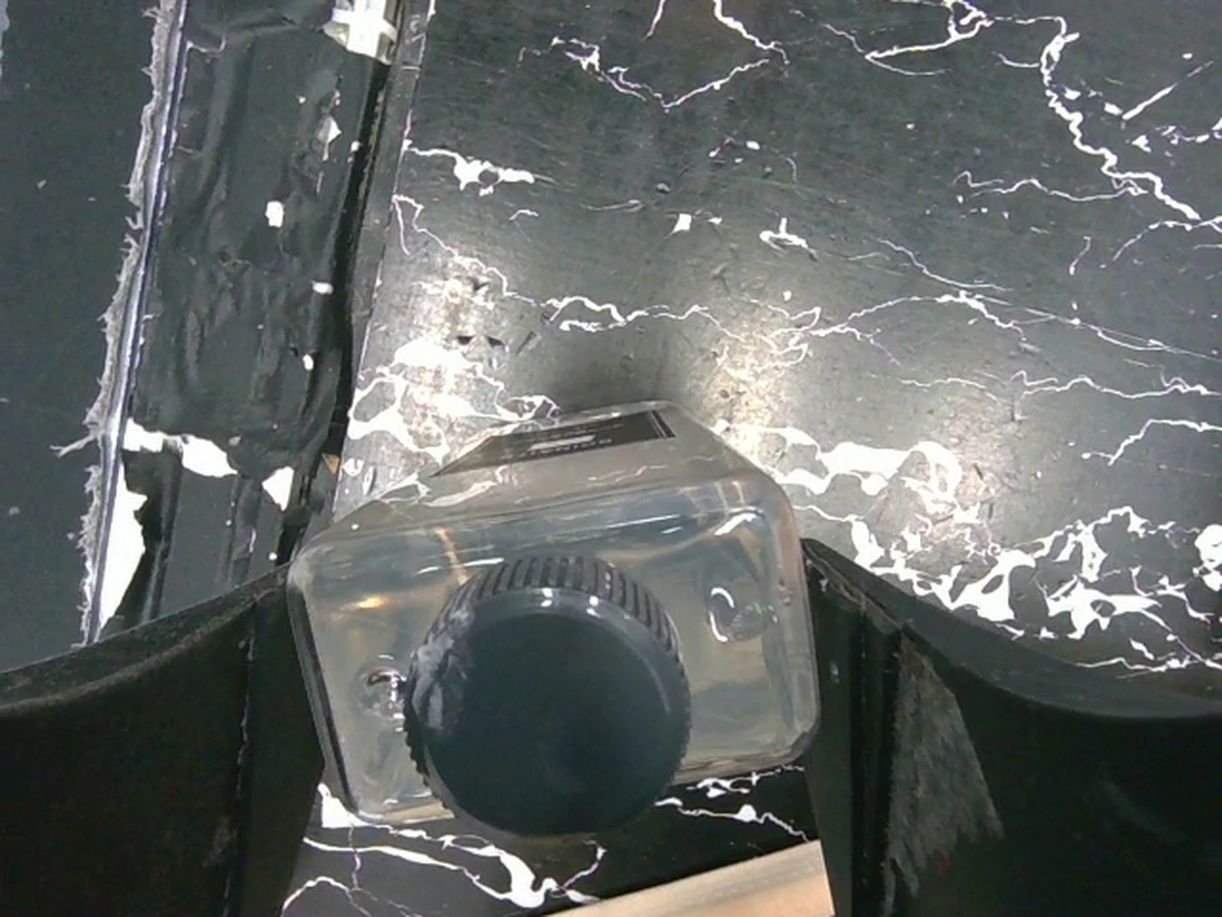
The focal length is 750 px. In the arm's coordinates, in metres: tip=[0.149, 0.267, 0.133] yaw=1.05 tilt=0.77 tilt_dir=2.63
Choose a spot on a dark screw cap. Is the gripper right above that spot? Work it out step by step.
Dark screw cap: pixel (550, 711)
Spot straight below the gripper: (571, 550)
Error right in the image ≈ 0.000 m
Error up in the image ≈ -0.006 m
Image right, in the arm's axes = (cos(yaw), sin(yaw)) = (cos(1.05), sin(1.05)) = (0.498, 0.867)
Image up, in the arm's axes = (-sin(yaw), cos(yaw)) = (-0.867, 0.498)
Move = error right · image right + error up · image up = 0.000 · (0.498, 0.867) + (-0.006) · (-0.867, 0.498) = (0.005, -0.003) m
Goal = tip + move = (0.149, 0.267) + (0.005, -0.003) = (0.154, 0.264) m
Length of the move = √(0.005² + (-0.003)²) = 0.006 m
Lined up (within 0.02 m)? 0.006 < 0.02, so yes
